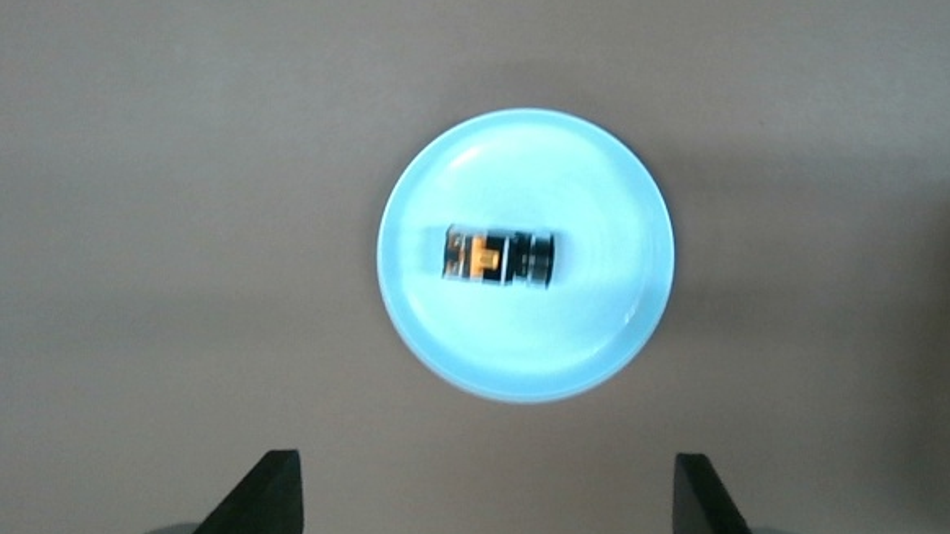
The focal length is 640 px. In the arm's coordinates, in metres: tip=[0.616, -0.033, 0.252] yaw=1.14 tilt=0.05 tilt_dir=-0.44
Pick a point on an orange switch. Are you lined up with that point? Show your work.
Orange switch: pixel (501, 257)
Where the gripper would land: (512, 291)
Offset right in the image ≈ -0.006 m
Offset up in the image ≈ 0.027 m
Image right, in the arm's axes = (cos(yaw), sin(yaw)) = (cos(1.14), sin(1.14)) = (0.418, 0.909)
Image up, in the arm's axes = (-sin(yaw), cos(yaw)) = (-0.909, 0.418)
Move = offset right × image right + offset up × image up = -0.006 × (0.418, 0.909) + 0.027 × (-0.909, 0.418) = (-0.027, 0.006) m
Target = tip + move = (0.616, -0.033) + (-0.027, 0.006) = (0.589, -0.027) m
Length of the move = √((-0.027)² + 0.006²) = 0.028 m
Lined up (within 0.02 m)? 0.028 ≥ 0.02, so no
